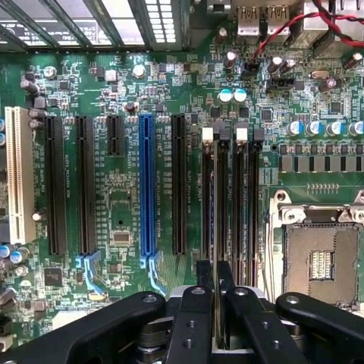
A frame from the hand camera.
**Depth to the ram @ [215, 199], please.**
Maybe 187 millimeters.

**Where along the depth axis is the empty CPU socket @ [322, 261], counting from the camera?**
Estimated at 198 millimeters.

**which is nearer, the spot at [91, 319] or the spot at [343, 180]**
The spot at [91, 319] is the nearer one.

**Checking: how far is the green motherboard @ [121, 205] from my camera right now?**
Close to 201 millimeters.

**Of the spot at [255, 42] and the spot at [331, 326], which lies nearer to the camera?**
Looks like the spot at [331, 326].

